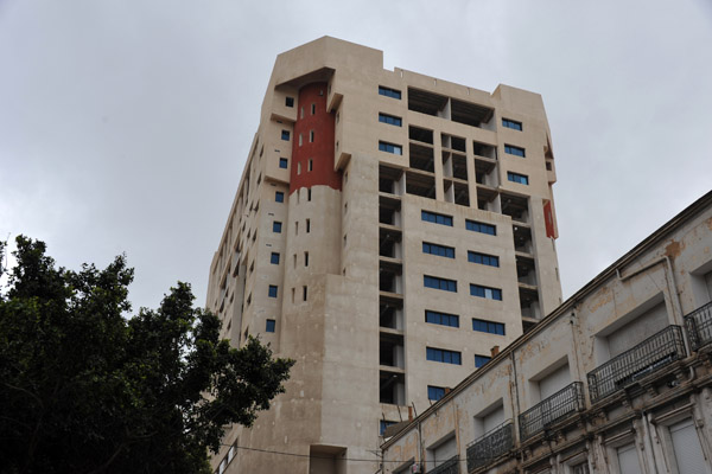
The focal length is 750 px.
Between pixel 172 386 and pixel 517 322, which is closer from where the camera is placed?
pixel 172 386

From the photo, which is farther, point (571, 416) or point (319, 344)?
point (319, 344)

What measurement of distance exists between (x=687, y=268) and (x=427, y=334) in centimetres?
4177

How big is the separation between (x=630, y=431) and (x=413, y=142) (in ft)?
173

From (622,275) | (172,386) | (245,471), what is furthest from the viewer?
(245,471)

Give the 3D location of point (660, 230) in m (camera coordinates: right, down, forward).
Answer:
(9.38, -0.20, 23.22)

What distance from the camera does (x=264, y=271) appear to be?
69125 millimetres

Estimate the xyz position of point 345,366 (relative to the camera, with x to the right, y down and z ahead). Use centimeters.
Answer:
(-80, 1032, 5984)

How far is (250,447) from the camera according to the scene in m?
57.8

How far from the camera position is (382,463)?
129 feet

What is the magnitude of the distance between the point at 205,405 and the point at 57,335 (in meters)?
7.60

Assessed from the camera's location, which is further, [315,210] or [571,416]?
[315,210]

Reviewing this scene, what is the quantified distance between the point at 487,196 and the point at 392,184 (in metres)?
9.62

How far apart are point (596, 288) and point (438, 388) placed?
36967 mm

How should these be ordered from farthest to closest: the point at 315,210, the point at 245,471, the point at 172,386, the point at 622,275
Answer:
1. the point at 315,210
2. the point at 245,471
3. the point at 172,386
4. the point at 622,275

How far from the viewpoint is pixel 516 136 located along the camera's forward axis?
254ft

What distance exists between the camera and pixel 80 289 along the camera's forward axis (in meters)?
29.4

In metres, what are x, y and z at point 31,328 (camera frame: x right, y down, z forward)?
(-10.48, 2.97, 24.33)

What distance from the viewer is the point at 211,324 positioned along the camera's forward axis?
105 feet

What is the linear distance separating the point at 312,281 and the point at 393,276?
8.01 m

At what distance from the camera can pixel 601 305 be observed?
25359 mm

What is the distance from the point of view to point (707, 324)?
20.5 metres

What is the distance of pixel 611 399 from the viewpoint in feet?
76.1
